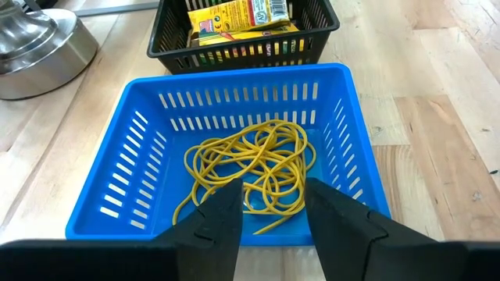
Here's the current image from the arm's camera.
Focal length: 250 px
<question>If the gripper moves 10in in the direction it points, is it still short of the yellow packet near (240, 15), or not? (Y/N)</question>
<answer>N</answer>
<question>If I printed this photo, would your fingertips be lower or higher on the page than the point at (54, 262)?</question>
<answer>The fingertips are higher in the photo.</answer>
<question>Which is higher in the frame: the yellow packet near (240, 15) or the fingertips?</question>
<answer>The yellow packet near (240, 15) is higher in the frame.</answer>
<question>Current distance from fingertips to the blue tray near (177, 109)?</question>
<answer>The blue tray near (177, 109) is 11.8cm away.</answer>
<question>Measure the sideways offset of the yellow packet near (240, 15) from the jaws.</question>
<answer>2.2cm to the left, roughly.</answer>
